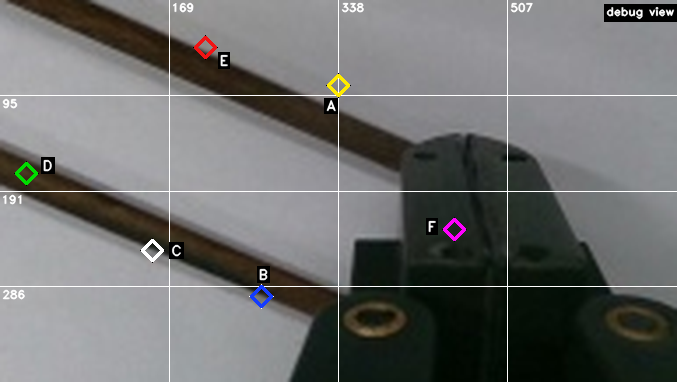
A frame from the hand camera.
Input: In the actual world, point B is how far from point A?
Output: 3.6 cm.
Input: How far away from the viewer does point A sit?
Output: 12.6 cm.
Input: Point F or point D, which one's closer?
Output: Point F.
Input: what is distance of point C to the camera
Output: 12.0 cm.
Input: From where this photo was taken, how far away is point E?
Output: 13.0 cm.
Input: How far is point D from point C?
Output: 2.5 cm.
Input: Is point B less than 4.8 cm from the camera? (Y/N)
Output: N.
